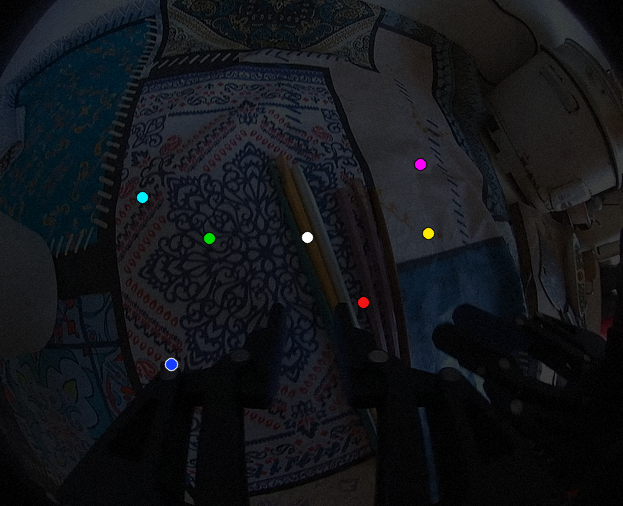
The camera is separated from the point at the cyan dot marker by 12 cm.
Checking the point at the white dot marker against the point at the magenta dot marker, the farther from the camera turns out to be the point at the magenta dot marker.
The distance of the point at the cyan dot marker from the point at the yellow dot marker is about 21 cm.
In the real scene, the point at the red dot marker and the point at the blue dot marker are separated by 12 cm, point to point.
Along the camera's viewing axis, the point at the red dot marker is 15 cm out.
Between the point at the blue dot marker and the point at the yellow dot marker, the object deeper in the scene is the point at the yellow dot marker.
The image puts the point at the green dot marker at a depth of 13 cm.
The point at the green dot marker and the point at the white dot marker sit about 6 cm from each other.
